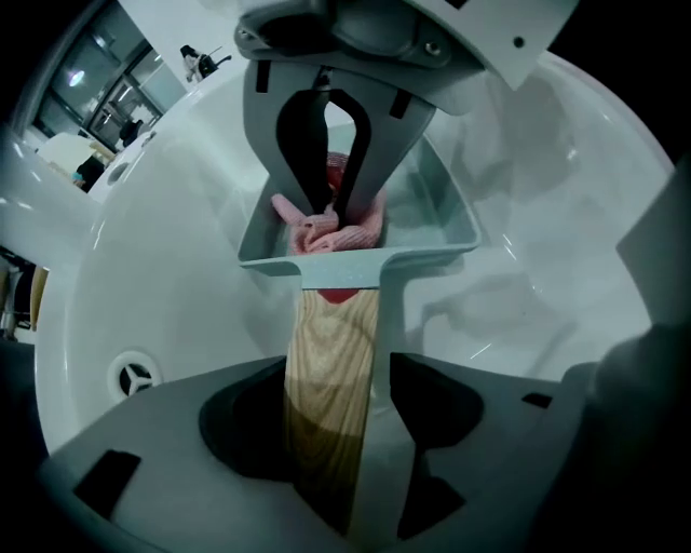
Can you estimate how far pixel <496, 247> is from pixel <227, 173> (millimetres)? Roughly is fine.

About 329 mm

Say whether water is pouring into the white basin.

No, it isn't.

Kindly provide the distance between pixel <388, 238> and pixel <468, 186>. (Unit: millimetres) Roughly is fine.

About 131 mm

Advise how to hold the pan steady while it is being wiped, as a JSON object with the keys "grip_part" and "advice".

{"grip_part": "wood-patterned handle", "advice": "Hold the handle firmly so the pan doesn't twist or slide while its inside is wiped."}

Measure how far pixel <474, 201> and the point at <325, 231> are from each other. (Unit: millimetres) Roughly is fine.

About 171 mm

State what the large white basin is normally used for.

Washing things

